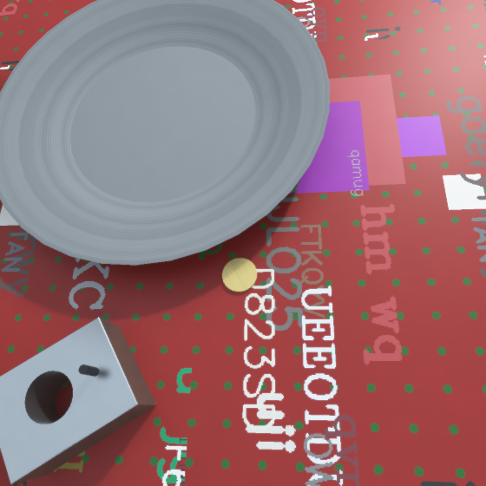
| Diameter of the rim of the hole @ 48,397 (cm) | 2.8 |
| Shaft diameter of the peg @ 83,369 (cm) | 0.5 |
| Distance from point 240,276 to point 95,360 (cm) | 10.3 |
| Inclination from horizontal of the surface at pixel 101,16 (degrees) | 24 |
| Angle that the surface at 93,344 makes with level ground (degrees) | 0 |
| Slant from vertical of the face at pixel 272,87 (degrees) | 73 |
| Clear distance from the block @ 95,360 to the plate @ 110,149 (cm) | 3.6 |
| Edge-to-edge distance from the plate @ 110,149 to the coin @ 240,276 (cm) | 2.3 |
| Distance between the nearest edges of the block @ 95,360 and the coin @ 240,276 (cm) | 7.4 |
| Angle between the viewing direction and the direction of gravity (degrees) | 23 |
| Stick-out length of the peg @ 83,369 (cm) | 1.4 |
